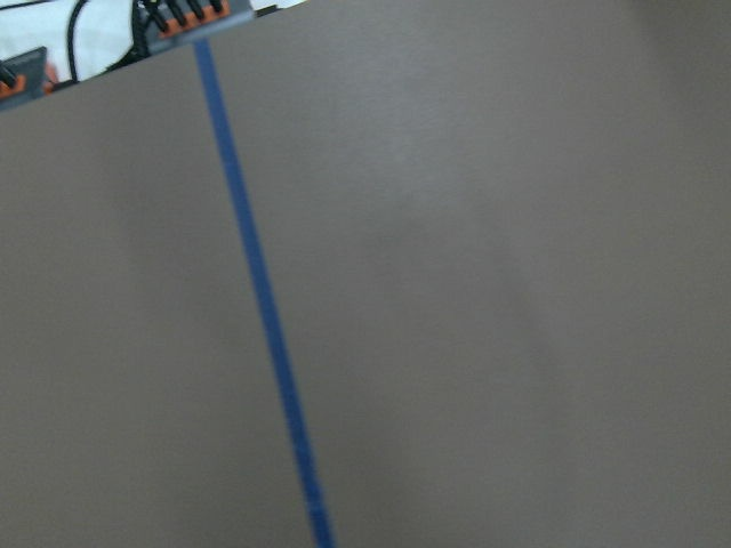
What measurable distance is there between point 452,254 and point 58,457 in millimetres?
250

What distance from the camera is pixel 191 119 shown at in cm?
32.2

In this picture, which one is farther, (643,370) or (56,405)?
(56,405)

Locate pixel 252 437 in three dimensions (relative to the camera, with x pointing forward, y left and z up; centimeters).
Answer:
(29.0, 6.3, -9.1)

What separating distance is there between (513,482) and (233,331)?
6.76 inches

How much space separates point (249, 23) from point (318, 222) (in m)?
0.136

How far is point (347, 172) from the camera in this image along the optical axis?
1.011 ft

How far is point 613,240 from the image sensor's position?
28.9cm

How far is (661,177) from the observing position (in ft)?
0.957

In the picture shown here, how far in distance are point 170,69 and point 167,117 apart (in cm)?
3.2

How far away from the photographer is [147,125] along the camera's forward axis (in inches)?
12.76

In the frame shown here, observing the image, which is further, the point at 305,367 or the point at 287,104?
the point at 287,104

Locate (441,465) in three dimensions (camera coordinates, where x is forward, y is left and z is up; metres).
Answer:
(0.280, -0.039, -0.102)

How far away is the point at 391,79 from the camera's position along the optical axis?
0.314m

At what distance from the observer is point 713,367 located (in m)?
0.275

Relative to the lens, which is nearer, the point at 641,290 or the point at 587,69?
the point at 641,290

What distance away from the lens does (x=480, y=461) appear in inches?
10.95

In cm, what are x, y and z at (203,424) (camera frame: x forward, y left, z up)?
(29.3, 9.1, -8.4)

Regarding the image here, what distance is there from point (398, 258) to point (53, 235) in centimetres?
20.9

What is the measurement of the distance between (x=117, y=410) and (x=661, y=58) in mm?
369

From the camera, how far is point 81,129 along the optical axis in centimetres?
32.8
